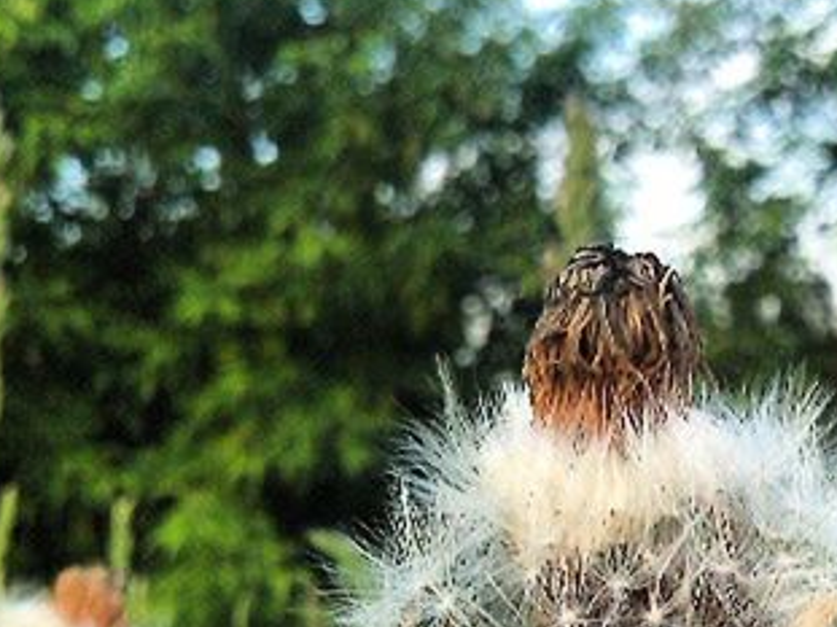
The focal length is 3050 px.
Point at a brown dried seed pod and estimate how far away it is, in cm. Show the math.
Location: (612, 345)
Endpoints: (571, 431), (652, 256)
Span in pixels = sqrt((652 - 571)^2 + (431 - 256)^2) = 193 px
Real span ≈ 1.3 cm
Distance = focal length * real span / span in pixels = 3050 * 1.3 / 193 = 20.5 cm
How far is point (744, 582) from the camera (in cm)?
22.3
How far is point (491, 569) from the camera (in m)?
0.228
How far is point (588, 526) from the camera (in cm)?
21.7
